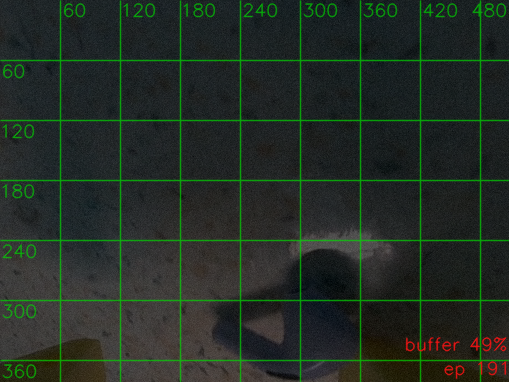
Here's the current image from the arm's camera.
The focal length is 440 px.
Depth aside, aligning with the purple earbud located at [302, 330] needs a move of 1.6 cm right and 1.1 cm up.
